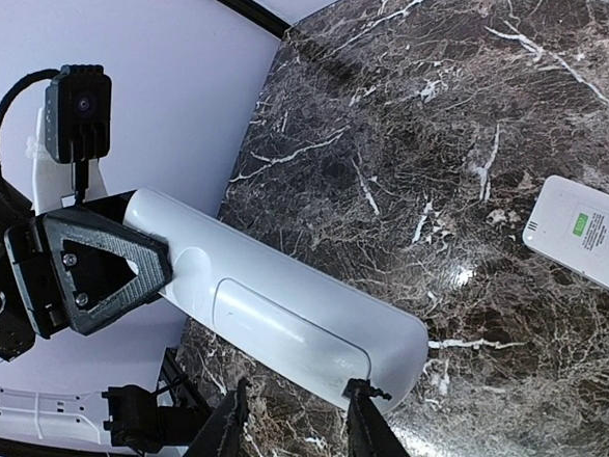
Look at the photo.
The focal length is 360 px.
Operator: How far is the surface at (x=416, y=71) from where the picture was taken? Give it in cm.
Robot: 35.6 centimeters.
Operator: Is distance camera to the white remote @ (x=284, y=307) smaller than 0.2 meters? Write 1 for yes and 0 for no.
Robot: 1
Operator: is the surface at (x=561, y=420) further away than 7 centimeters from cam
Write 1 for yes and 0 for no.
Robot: 1
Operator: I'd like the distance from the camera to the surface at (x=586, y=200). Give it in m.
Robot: 0.181 meters.
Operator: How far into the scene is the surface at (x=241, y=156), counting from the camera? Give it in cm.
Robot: 63.1 centimeters.
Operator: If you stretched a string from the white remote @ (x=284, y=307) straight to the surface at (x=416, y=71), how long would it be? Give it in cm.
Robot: 34.0 centimeters.
